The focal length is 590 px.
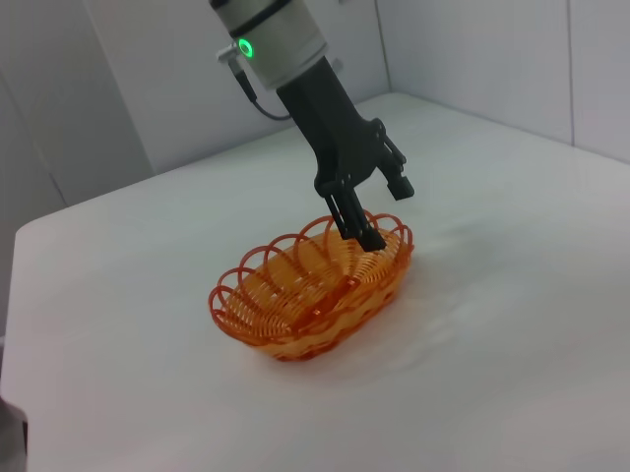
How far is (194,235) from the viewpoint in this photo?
0.659m

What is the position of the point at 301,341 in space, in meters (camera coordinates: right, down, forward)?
(-0.014, 0.072, 0.412)

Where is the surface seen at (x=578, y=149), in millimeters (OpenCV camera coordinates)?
(265, -90, 621)

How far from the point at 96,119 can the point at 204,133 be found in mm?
365

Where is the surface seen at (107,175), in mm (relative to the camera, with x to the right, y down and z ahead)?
(-422, -122, 1185)

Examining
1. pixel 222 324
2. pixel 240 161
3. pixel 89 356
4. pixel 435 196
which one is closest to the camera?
pixel 222 324

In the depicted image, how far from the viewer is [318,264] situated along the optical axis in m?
0.518

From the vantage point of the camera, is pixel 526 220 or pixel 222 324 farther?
pixel 526 220

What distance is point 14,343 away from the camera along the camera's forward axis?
548mm

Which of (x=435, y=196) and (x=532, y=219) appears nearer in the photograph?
(x=532, y=219)

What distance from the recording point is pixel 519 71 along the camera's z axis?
666 millimetres

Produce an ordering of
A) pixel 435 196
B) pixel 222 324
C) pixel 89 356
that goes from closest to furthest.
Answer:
pixel 222 324 → pixel 89 356 → pixel 435 196

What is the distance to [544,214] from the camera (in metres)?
0.526

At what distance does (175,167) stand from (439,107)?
392 mm

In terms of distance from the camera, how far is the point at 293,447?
0.364 metres

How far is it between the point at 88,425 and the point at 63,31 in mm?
854

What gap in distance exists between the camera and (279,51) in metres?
0.410

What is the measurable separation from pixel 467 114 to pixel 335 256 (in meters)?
0.366

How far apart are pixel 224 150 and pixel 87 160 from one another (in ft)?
1.331

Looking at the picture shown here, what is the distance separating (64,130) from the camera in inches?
44.33

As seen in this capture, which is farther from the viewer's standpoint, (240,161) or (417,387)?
(240,161)

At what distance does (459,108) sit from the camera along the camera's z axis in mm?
804

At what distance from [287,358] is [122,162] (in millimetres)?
869
